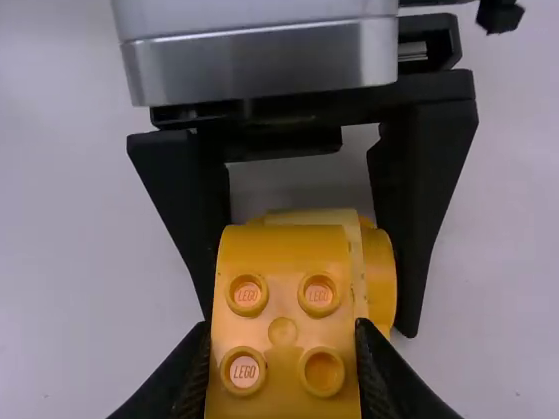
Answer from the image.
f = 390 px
In the tool frame, the studded cab block at [283, 332] is offset from the fingertips by 0.000 m to the right, 0.009 m up and 0.006 m back.
